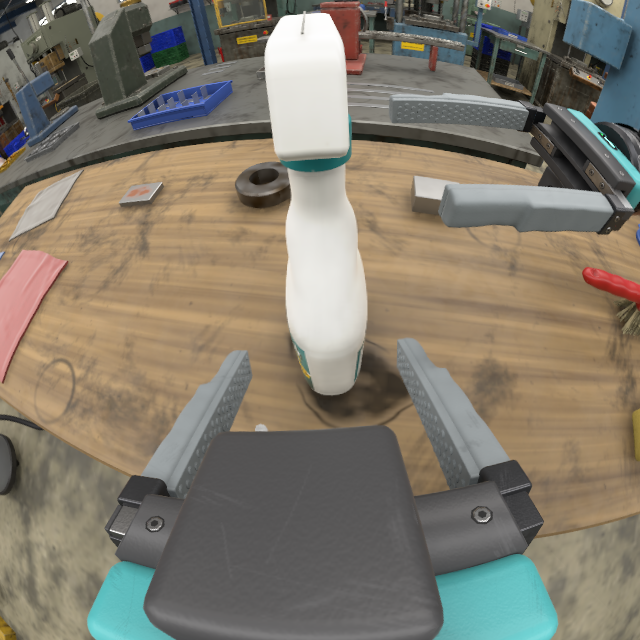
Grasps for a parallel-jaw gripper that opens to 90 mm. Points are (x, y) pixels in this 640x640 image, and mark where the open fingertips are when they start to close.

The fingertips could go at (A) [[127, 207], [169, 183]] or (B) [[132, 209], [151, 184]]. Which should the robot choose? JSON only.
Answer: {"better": "B", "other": "slips"}

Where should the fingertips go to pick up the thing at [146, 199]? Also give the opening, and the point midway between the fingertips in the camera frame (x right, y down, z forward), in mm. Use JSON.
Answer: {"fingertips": [[134, 212], [160, 180]], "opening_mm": 88, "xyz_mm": [-309, -224, 466]}

